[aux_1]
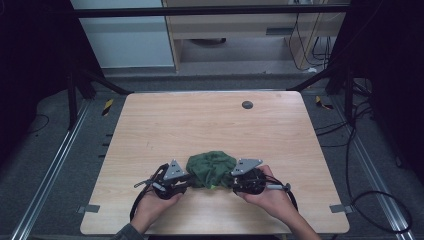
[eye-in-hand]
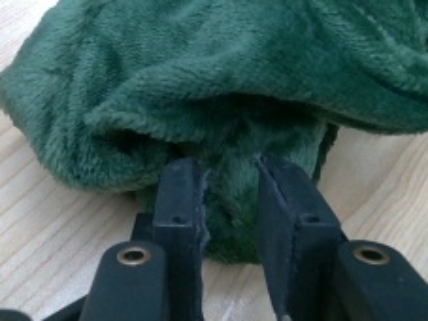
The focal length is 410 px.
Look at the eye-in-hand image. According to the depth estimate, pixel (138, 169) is 11.7 cm from the camera.
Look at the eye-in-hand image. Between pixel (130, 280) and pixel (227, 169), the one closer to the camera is pixel (130, 280).
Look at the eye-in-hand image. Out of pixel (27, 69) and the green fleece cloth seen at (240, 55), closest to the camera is the green fleece cloth seen at (240, 55).
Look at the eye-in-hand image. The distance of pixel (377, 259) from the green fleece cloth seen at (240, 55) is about 5.6 cm.
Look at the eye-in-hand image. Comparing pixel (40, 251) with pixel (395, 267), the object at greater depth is pixel (40, 251).
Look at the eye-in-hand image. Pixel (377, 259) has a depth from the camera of 7.1 cm.
